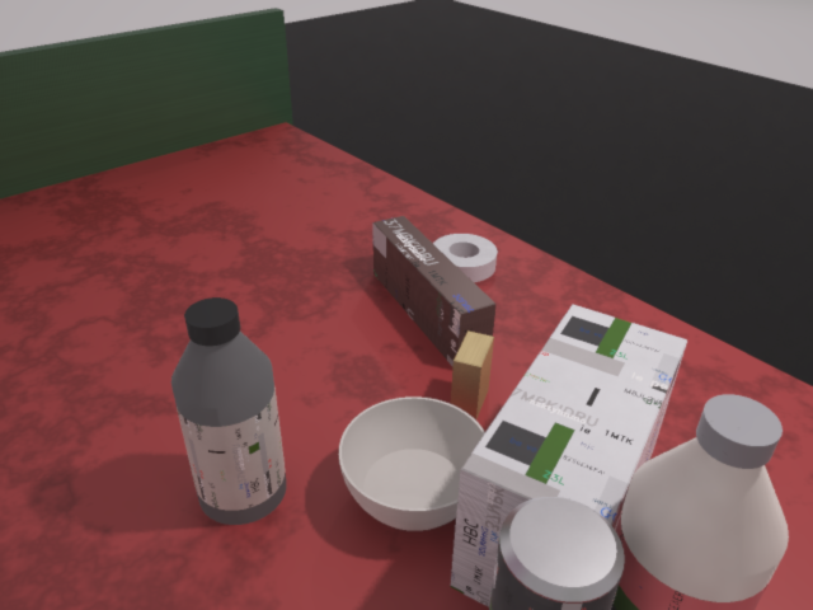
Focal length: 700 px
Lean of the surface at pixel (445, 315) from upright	0°
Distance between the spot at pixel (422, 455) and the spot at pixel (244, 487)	131 millimetres
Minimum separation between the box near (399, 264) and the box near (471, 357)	17 millimetres
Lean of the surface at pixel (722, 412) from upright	90°
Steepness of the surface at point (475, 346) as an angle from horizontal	0°
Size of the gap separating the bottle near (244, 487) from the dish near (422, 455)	39 millimetres
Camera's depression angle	35°
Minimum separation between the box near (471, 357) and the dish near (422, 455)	31 millimetres
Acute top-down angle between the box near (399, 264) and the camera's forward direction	27°
